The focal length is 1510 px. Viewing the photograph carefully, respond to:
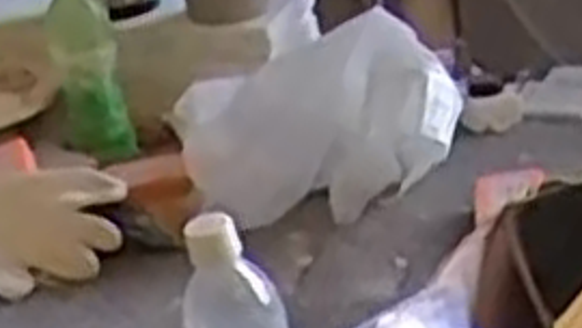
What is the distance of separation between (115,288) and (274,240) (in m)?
0.141

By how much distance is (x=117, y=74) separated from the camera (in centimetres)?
151.7

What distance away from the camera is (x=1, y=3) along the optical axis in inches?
67.52

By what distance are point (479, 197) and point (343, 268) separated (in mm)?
135

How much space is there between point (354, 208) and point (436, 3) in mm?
1677

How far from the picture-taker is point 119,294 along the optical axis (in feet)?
4.240

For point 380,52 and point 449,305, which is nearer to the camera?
point 449,305

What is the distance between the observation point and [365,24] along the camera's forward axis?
1282mm

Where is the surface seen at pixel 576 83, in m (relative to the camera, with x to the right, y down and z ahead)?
(0.268, -0.076, 1.399)

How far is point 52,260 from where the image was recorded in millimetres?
1300

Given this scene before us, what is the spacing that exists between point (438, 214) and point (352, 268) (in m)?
0.090

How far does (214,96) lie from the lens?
4.735ft

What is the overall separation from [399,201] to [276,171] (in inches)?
6.57

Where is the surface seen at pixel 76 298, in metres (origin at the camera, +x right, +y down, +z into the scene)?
(-0.179, 0.112, 1.282)

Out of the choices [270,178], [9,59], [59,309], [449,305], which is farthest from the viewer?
[9,59]

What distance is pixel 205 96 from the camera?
145.1 cm

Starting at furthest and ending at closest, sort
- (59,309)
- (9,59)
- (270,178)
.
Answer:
(9,59), (270,178), (59,309)

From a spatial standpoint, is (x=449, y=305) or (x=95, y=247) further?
(x=95, y=247)

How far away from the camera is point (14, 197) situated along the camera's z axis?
1.319m

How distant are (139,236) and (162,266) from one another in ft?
0.109

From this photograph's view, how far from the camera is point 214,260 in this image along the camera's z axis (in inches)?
36.10

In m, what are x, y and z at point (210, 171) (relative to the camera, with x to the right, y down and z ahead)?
(-0.075, 0.007, 1.417)

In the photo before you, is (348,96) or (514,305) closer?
(514,305)
